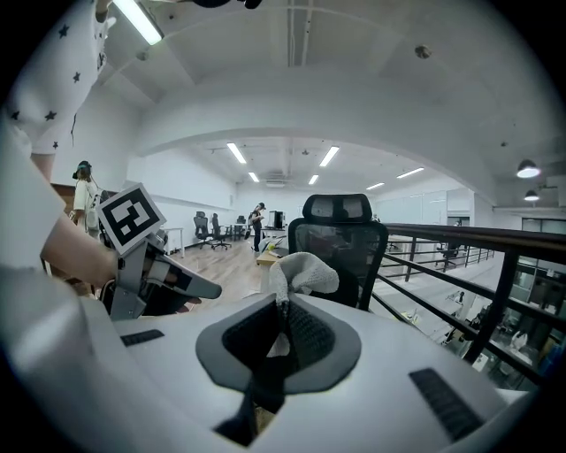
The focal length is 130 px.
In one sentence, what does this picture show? It's a fisheye view of a bright, white-walled office where my gripper holds a piece of light grey fabric in front of a black mesh office chair.
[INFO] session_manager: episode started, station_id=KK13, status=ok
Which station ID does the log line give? The station ID in the log line is KK13.
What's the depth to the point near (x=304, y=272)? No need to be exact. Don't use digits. Twelve centimetres.
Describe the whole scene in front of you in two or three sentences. I'm looking across a large white room with a wood-look floor, long ceiling lights and several office chairs. A few people are around, including someone close on the left beside a device with a black-and-white square marker. On the right, a dark railing overlooks a lower level.
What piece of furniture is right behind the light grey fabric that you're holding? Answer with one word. Chair
